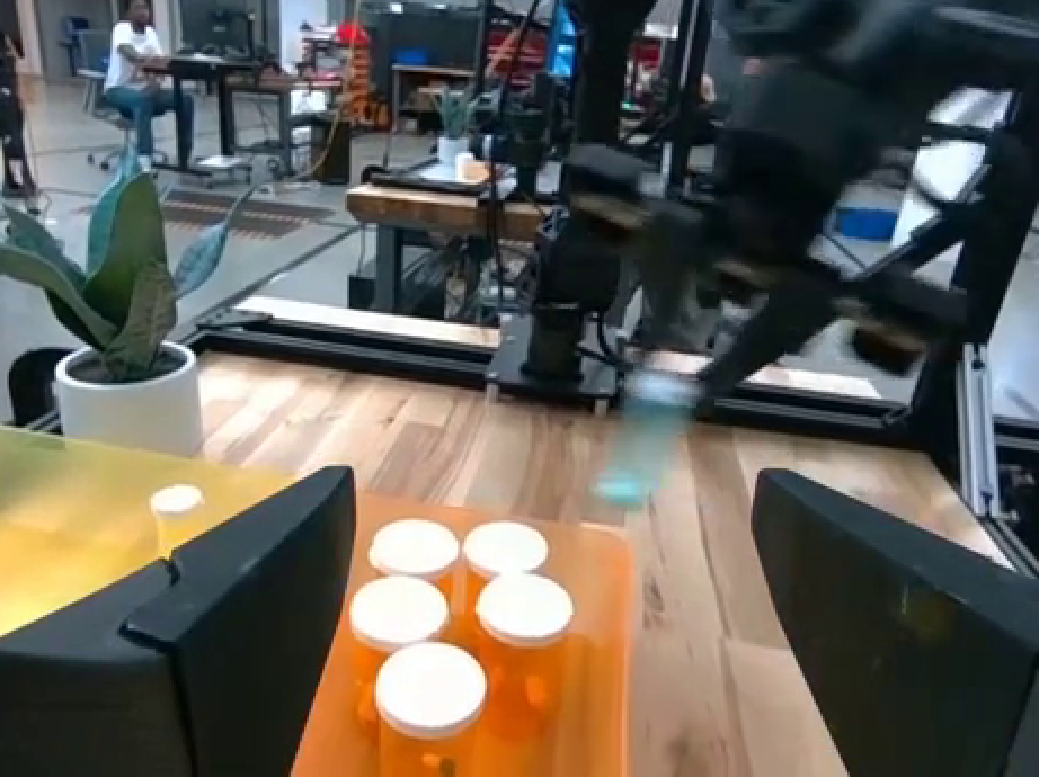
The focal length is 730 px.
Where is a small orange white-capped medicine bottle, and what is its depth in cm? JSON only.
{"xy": [431, 676], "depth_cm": 30.8}
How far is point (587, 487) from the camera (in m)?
0.593
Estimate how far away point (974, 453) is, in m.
0.619
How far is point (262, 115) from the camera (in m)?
5.113
